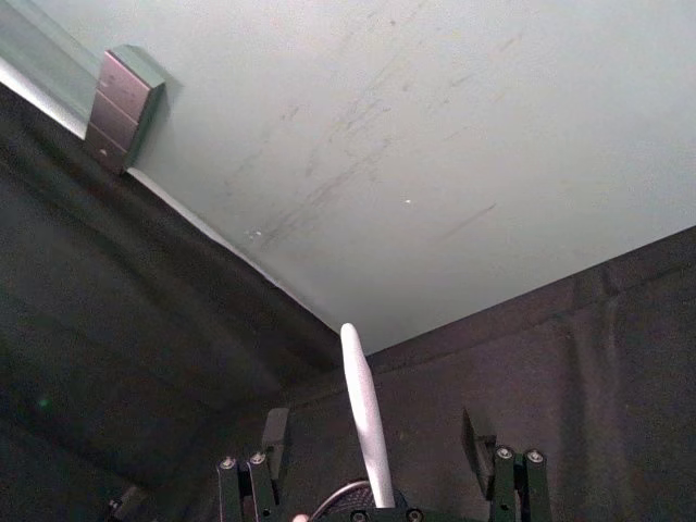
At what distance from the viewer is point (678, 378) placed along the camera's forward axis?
9.71 inches

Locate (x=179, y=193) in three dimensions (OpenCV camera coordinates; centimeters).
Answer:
(-35.4, -14.5, 90.3)

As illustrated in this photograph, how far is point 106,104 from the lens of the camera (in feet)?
2.426

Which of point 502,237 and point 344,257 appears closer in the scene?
point 502,237

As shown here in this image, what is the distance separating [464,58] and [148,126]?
0.575 metres

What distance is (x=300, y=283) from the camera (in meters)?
1.017

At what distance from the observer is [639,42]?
0.477 metres

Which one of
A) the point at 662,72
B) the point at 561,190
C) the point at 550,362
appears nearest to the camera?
the point at 550,362

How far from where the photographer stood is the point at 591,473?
256 millimetres

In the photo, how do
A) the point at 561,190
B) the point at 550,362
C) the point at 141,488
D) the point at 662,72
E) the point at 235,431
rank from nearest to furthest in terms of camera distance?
1. the point at 550,362
2. the point at 662,72
3. the point at 561,190
4. the point at 235,431
5. the point at 141,488

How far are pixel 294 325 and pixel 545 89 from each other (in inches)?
27.88

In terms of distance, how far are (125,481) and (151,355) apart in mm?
229

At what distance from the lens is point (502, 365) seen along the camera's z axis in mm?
365

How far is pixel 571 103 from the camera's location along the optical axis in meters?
0.545

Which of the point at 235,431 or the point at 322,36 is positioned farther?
the point at 235,431

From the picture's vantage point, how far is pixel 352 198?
0.772m

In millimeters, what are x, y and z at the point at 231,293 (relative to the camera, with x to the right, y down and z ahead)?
(-257, 69, 945)

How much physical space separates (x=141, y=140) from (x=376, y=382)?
651mm

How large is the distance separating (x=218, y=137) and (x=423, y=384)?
56.8cm

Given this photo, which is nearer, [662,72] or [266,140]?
[662,72]

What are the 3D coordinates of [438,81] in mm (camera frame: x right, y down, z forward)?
(123, -244, 576)

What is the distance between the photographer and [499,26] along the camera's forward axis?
1.661 ft

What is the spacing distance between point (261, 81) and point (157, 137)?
274 mm
